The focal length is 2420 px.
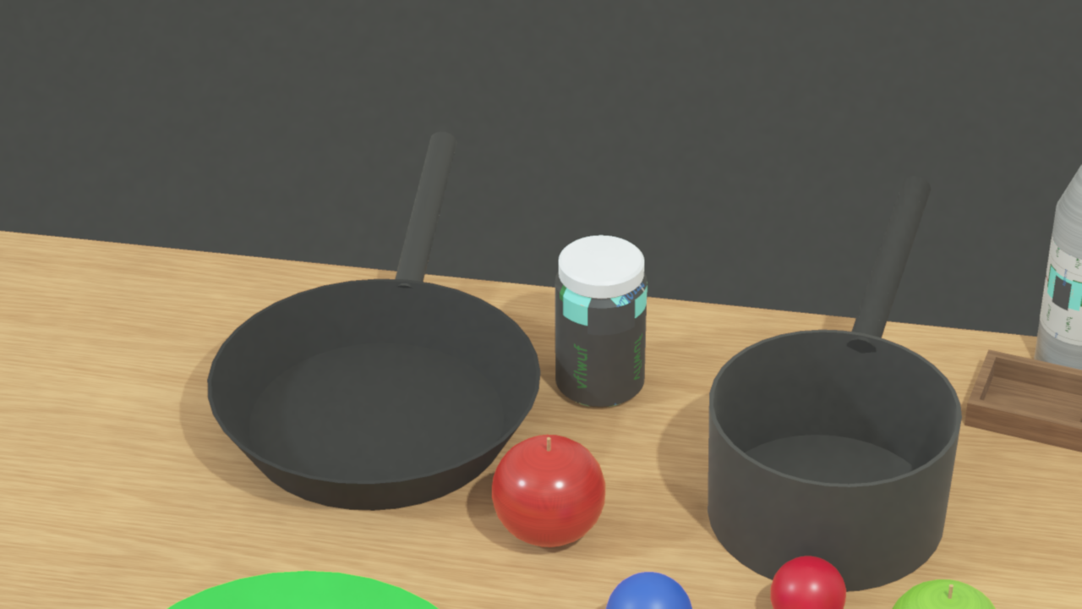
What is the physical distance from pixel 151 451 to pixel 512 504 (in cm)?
29.0

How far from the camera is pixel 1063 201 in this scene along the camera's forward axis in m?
1.734

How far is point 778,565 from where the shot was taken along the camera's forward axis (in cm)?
162.1

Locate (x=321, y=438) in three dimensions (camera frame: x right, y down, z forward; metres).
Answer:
(-0.159, 0.097, 1.749)

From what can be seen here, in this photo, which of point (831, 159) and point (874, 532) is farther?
point (831, 159)

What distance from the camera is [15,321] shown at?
187.2 cm

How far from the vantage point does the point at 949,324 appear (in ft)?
10.569

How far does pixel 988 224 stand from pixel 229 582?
2.016m

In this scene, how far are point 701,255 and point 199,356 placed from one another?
1.595 meters

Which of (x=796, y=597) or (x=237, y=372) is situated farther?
(x=237, y=372)

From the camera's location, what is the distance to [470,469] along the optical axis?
1682 millimetres

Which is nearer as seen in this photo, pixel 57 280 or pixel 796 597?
pixel 796 597

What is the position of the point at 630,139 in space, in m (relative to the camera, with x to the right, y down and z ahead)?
(0.133, -0.244, 3.594)

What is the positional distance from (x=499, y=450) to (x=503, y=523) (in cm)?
7.7

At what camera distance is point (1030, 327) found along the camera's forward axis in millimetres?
3215

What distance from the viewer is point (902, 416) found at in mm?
1711

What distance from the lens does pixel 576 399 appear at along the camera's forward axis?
5.833 ft
